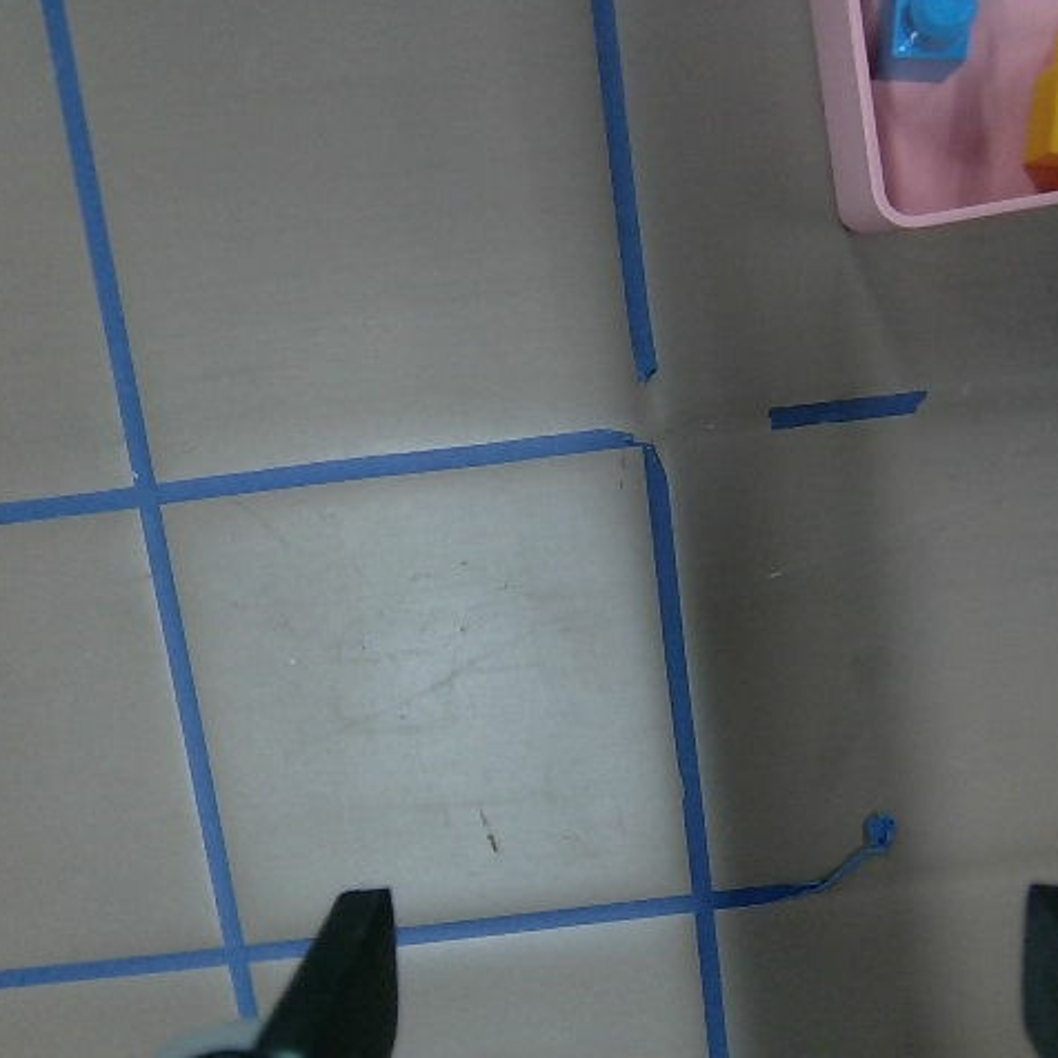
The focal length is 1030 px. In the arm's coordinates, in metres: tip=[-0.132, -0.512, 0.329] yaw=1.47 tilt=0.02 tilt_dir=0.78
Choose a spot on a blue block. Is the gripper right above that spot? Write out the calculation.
Blue block: pixel (927, 25)
Where the gripper would land: (655, 560)
Gap right in the image ≈ 0.108 m
Gap up in the image ≈ 0.220 m
Image right, in the arm's axes = (cos(yaw), sin(yaw)) = (cos(1.47), sin(1.47)) = (0.101, 0.995)
Image up, in the arm's axes = (-sin(yaw), cos(yaw)) = (-0.995, 0.101)
Move = gap right · image right + gap up · image up = 0.108 · (0.101, 0.995) + 0.220 · (-0.995, 0.101) = (-0.208, 0.130) m
Goal = tip + move = (-0.132, -0.512) + (-0.208, 0.130) = (-0.340, -0.382) m
Distance to move = √((-0.208)² + 0.130²) = 0.245 m
Lined up (within 0.02 m)? 0.245 ≥ 0.02, so no
